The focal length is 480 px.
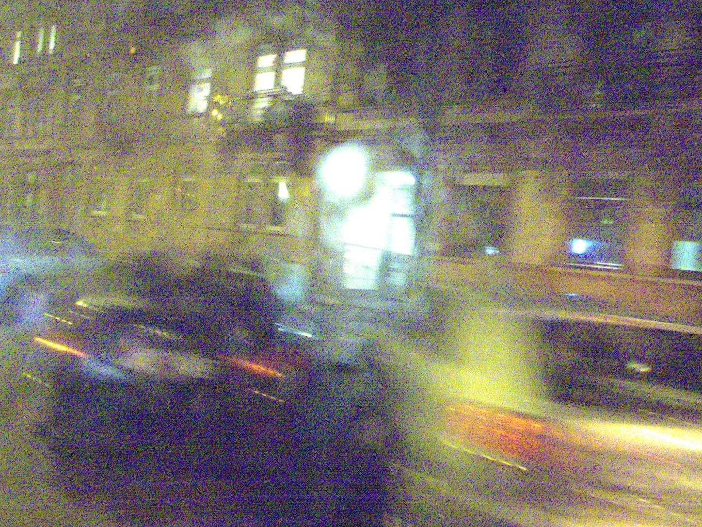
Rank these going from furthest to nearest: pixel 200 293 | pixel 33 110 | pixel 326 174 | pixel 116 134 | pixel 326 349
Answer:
pixel 33 110
pixel 116 134
pixel 326 174
pixel 326 349
pixel 200 293

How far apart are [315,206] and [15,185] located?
734 inches

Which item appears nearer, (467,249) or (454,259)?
(454,259)

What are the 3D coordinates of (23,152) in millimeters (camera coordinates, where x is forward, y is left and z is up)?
(23204, 15612, 5101)

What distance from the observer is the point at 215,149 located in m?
15.2

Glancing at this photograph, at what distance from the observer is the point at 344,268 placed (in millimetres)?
14216

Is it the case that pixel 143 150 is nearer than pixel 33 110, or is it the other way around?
pixel 143 150

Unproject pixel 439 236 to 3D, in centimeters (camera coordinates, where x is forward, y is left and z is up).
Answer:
(1195, -223, 65)

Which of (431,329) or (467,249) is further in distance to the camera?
(467,249)

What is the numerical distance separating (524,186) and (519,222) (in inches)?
31.3

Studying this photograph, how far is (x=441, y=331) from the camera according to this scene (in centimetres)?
249

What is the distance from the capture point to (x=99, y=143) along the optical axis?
66.7ft

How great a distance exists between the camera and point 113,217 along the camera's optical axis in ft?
64.1

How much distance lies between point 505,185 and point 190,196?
13.3m

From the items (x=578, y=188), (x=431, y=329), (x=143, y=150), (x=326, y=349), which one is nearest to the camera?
(x=431, y=329)

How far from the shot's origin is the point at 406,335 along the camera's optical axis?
406cm

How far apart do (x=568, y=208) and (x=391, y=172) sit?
5.11 m

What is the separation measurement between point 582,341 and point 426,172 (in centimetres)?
587

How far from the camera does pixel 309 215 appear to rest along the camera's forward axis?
14.1 meters

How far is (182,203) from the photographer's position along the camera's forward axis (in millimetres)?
18031

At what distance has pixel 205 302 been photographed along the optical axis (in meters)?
3.19

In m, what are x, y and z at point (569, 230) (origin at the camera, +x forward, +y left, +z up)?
(10.34, -4.75, 0.68)

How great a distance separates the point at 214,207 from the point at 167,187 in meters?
2.90
